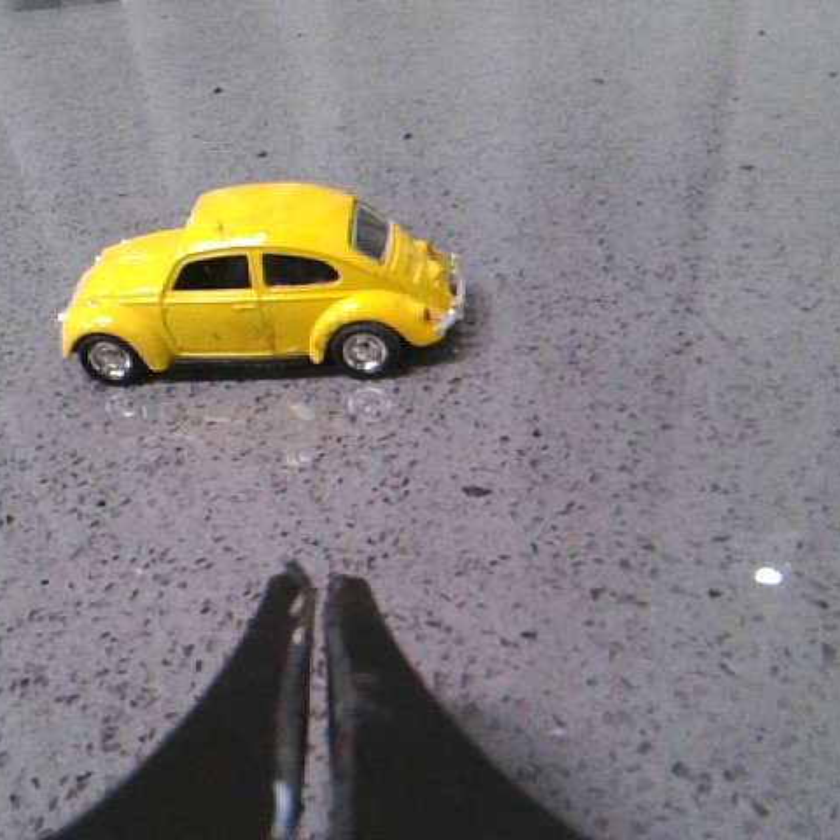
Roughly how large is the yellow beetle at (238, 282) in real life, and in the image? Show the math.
Actual size ~ 10.4 cm
Opposite edges: (78, 287), (460, 276)
Size in pixels = sqrt((460 - 78)**2 + (287 - 276)**2) = 382 px
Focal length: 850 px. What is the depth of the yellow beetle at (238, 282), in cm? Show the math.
Distance from the camera = focal length * actual size / size in pixels = 850 * 10.4 / 382 = 23.1 cm
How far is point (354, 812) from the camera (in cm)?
6.4
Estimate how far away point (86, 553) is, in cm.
18.6
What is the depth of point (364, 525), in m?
0.182
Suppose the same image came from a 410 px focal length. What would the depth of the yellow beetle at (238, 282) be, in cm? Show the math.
Distance from the camera = focal length * actual size / size in pixels = 410 * 10.4 / 382 = 11.2 cm
